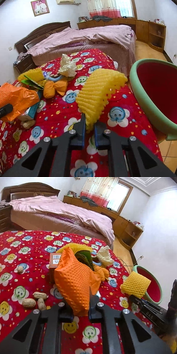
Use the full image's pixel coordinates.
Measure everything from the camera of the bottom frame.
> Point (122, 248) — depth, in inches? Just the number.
90.9
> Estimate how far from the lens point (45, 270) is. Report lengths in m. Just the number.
0.184
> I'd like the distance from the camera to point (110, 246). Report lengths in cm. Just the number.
87.8
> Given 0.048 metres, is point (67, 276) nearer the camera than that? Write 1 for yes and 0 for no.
0
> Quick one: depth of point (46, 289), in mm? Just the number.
153
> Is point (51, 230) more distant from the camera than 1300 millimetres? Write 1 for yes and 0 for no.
0
